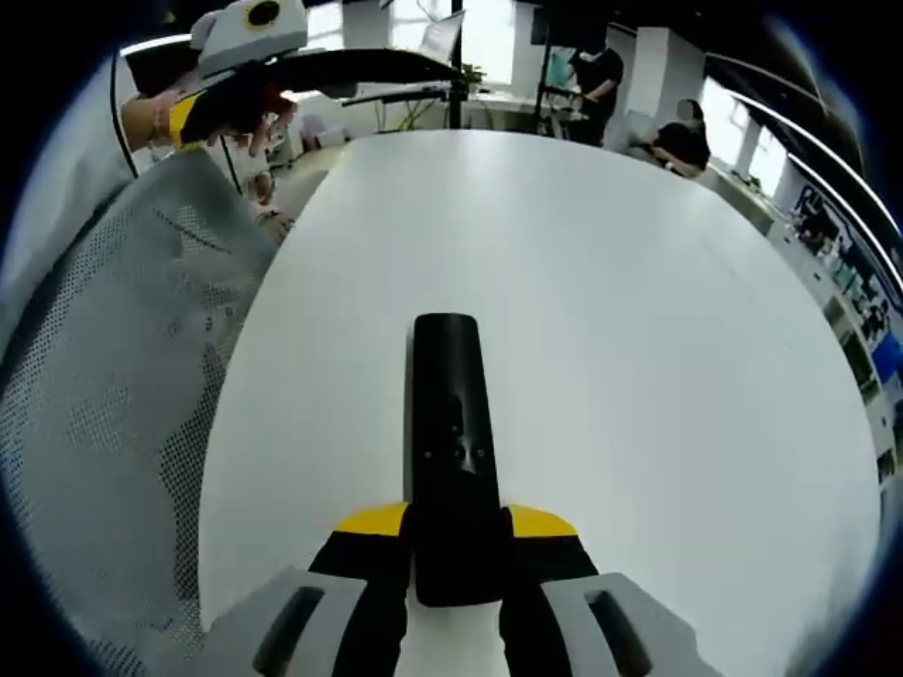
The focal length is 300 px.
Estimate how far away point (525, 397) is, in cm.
16.0
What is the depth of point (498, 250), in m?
0.238
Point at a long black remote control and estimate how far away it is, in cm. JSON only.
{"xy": [453, 454], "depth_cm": 12.1}
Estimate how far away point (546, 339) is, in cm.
18.3
